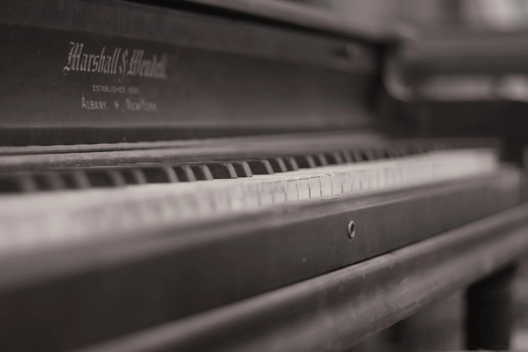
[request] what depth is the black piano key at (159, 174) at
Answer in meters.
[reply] Roughly 1.52 meters
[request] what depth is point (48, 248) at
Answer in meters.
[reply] Roughly 1.20 meters
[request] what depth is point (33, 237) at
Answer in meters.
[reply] Roughly 1.20 meters
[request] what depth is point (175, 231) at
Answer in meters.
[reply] Roughly 1.34 meters
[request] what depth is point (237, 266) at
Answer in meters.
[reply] Roughly 1.45 meters
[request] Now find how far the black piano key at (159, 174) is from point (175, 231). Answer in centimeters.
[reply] Roughly 19 centimeters
